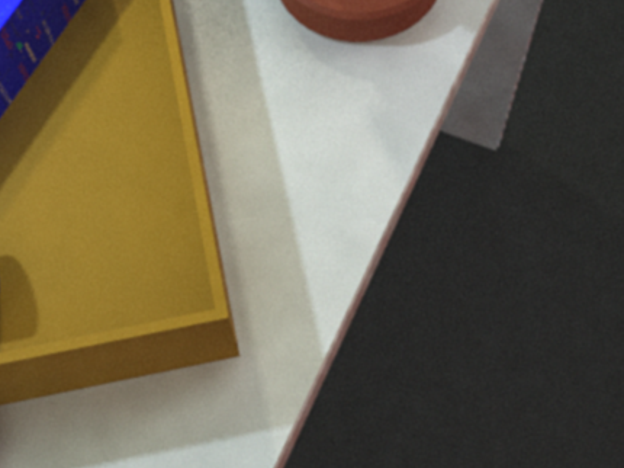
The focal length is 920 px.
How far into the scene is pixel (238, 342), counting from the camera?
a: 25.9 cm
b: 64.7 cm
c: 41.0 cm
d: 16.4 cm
b
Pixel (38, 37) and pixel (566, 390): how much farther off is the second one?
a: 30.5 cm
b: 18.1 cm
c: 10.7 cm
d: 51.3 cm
d
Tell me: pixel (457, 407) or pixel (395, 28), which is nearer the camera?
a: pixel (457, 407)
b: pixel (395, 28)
b
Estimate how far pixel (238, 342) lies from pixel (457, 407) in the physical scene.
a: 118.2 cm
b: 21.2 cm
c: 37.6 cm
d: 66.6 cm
d
